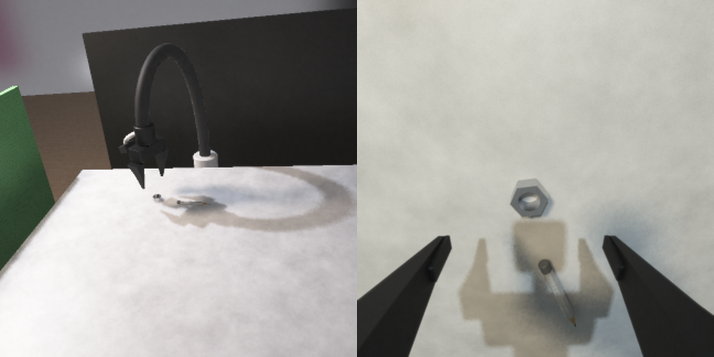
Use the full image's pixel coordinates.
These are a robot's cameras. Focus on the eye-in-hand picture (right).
Of the surface at (x=596, y=341) and the pencil seen at (x=556, y=289), the lower depth value goes to the pencil seen at (x=556, y=289).
The distance from the surface at (x=619, y=232) to the surface at (x=567, y=239) is 4.7 cm.
The range from the camera to the surface at (x=619, y=232) is 19.7 cm.
The range from the camera to the nut seen at (x=529, y=206) is 17.4 cm.
From the pencil seen at (x=556, y=289) to the nut seen at (x=529, y=206) it is 9.7 cm.
